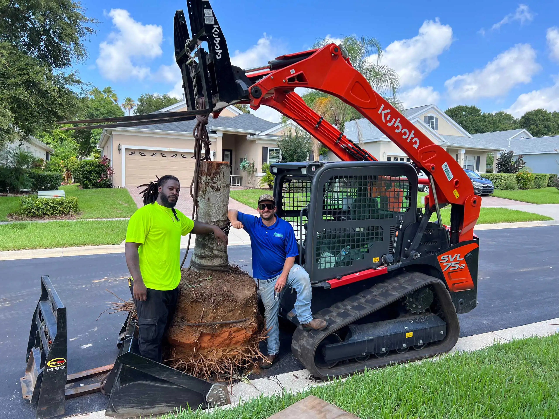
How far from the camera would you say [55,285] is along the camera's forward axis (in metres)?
6.50

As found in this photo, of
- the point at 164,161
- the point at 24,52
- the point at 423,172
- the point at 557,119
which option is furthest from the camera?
the point at 557,119

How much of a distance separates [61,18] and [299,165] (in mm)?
14540

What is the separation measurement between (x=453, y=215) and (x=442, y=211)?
1225 centimetres

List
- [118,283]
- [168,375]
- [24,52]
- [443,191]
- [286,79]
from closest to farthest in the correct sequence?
[168,375] → [286,79] → [443,191] → [118,283] → [24,52]

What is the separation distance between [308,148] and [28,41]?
1301 cm

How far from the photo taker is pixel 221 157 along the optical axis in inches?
964

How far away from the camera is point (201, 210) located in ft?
13.1

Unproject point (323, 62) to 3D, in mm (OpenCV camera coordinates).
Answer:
(418, -1412, 3900)

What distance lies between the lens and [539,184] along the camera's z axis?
30047mm

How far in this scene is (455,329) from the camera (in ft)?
14.3

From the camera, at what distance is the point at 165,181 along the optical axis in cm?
350

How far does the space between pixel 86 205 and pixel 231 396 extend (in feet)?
44.1

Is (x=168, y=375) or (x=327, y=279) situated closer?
(x=168, y=375)

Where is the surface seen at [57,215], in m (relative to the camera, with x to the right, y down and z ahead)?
(-7.06, 0.20, 12.91)

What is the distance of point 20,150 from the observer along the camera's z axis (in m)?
21.5

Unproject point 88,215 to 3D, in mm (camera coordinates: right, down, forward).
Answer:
(-6106, 192, 12992)

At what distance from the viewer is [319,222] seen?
3.81m

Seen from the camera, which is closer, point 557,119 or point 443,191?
point 443,191

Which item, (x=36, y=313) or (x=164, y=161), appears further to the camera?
(x=164, y=161)

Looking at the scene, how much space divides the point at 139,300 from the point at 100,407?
944 millimetres

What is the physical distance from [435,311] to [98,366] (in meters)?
3.60

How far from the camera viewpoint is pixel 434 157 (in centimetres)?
434
